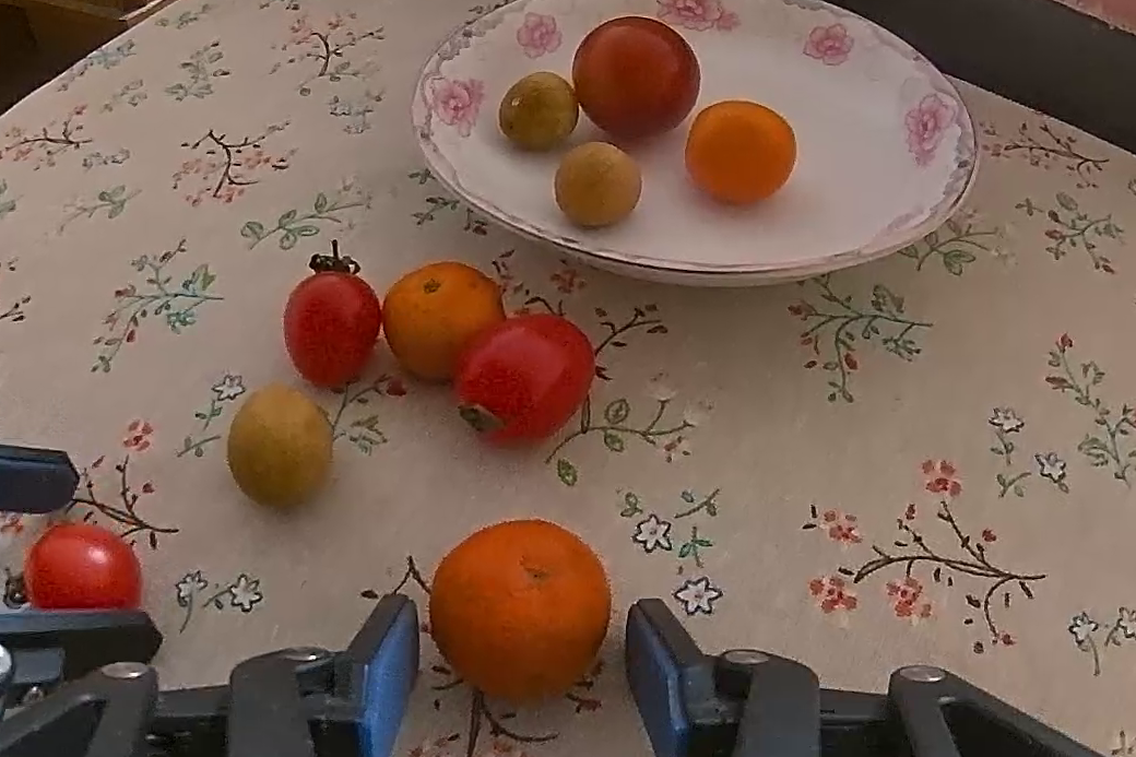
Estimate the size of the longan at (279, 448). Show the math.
Physical size ≈ 2.9 cm
Edges: (263, 506), (296, 390)
Size in pixels = √((296 − 263)² + (506 − 390)²) = 121 px
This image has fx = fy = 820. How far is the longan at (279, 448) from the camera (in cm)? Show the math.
Distance = focal length × physical size ÷ size in pixels = 820 × 2.9 ÷ 121 = 19.7 cm
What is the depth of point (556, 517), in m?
0.188
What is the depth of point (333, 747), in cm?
9.3
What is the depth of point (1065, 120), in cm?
26.5
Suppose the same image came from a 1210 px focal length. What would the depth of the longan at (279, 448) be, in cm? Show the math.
Distance = focal length × physical size ÷ size in pixels = 1210 × 2.9 ÷ 121 = 29.0 cm
